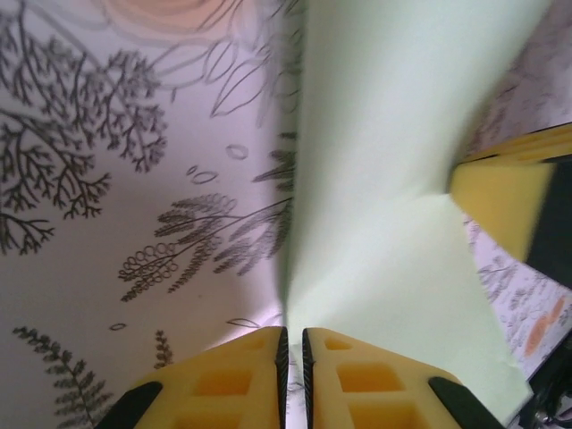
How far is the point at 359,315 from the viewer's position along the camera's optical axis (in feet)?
0.436

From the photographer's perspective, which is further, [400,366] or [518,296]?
[518,296]

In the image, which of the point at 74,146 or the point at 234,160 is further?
the point at 234,160

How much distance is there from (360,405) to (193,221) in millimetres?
53

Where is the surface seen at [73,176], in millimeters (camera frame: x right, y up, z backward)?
(-41, 7, -66)

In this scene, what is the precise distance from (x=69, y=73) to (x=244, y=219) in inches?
1.92

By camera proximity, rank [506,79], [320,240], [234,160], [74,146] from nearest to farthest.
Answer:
[74,146]
[234,160]
[320,240]
[506,79]

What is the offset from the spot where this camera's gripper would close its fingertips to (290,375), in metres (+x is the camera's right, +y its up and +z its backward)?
(-0.001, -0.021, -0.025)

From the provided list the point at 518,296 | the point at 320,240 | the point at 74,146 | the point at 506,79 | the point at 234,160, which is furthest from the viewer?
the point at 518,296

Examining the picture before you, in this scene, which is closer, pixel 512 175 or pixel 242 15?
pixel 242 15

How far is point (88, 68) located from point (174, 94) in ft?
0.053

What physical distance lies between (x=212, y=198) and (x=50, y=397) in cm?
5.5

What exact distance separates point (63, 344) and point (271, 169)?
2.43 inches

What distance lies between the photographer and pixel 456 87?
0.431 feet

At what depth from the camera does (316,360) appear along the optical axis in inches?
2.82

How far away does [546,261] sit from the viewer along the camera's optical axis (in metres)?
0.114

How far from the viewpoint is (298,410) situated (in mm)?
126

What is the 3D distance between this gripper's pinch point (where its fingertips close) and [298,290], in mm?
19

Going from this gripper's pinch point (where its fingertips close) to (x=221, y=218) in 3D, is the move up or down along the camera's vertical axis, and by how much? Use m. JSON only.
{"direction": "up", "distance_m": 0.033}

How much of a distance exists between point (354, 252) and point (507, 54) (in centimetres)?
11.1

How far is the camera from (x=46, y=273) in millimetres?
68

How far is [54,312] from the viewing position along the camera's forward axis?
71mm

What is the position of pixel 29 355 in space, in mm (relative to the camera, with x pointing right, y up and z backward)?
(-53, -28, -70)

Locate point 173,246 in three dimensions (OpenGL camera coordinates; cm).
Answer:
(-2.7, -0.7, -8.2)

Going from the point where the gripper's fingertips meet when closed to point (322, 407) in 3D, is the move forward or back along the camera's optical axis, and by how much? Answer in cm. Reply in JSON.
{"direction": "back", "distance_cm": 3.5}

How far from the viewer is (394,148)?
120 mm

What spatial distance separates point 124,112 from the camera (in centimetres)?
6.9
